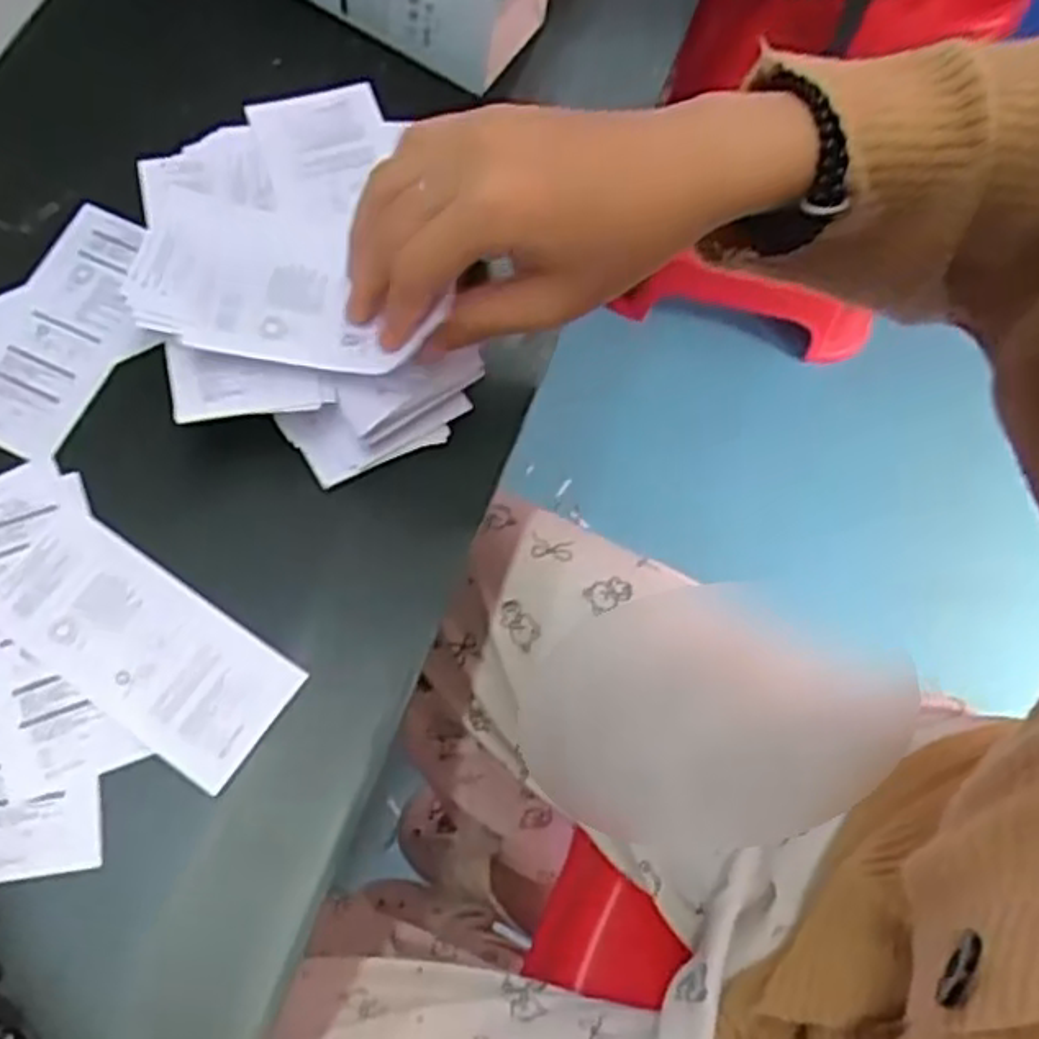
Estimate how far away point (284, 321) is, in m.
0.37
